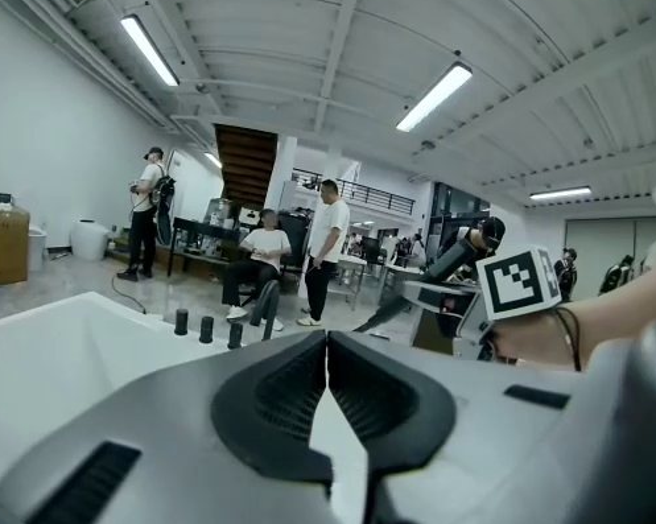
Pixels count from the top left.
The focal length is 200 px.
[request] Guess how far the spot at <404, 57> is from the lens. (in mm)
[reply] Somewhere near 1280 millimetres.
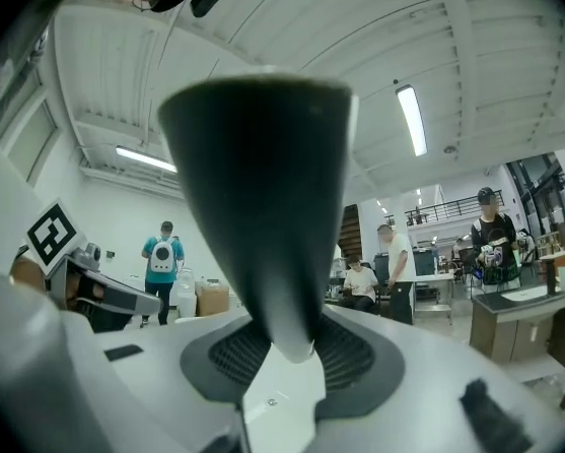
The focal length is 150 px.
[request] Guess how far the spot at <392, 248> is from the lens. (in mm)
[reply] Somewhere near 1723 millimetres.
